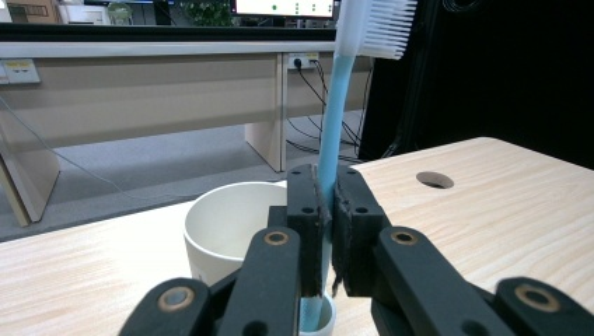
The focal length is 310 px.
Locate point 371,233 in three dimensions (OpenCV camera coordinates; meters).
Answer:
(0.019, 0.017, 0.079)

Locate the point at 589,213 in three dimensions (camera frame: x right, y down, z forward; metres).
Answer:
(0.348, 0.054, 0.361)

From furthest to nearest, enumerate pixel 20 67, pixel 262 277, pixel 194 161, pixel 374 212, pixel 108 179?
pixel 194 161
pixel 108 179
pixel 20 67
pixel 374 212
pixel 262 277

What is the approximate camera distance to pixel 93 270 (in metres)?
0.257

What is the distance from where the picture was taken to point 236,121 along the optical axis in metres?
1.569

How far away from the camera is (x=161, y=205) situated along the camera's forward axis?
1511 millimetres

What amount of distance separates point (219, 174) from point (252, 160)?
0.270m

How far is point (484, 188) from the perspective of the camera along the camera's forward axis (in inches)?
16.10

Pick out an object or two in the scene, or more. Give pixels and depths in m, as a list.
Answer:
- toothbrush (335, 132): 0.093 m

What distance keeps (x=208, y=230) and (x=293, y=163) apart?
175.8 centimetres

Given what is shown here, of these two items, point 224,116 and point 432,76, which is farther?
point 224,116

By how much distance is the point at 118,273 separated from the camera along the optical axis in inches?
10.07

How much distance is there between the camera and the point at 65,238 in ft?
0.960

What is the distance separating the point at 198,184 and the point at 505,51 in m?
1.529

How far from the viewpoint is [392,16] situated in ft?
0.290

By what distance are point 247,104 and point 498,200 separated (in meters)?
1.331

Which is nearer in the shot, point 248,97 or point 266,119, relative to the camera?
point 248,97

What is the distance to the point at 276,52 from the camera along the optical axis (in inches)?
59.27
